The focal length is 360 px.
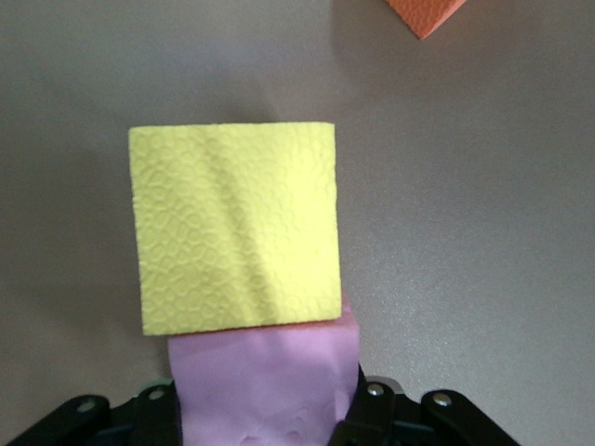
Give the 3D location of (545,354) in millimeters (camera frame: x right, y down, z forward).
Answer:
(126, 67, 182)

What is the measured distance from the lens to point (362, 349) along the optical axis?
0.575 ft

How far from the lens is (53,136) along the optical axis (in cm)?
16.2

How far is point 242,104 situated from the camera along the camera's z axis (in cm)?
16.6

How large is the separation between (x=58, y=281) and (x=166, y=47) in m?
0.119

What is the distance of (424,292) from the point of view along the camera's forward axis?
176mm

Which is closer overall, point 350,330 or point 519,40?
point 350,330

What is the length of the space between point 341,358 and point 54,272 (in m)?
0.138

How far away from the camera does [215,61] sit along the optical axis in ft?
0.541

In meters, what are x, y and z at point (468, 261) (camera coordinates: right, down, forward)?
(0.083, 0.018, 0.177)

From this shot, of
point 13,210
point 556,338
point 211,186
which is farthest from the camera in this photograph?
point 556,338

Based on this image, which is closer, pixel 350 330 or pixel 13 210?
pixel 350 330

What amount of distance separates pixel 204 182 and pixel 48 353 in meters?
0.132

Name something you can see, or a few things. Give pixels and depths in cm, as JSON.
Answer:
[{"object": "yellow block", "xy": [234, 227], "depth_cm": 10.3}, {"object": "pink matte foam cube", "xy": [262, 383], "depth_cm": 11.1}]

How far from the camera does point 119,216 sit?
0.165m

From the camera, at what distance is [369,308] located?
17.5 centimetres

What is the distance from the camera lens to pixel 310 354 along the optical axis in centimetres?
11.1

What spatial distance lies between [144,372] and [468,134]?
19.2 cm
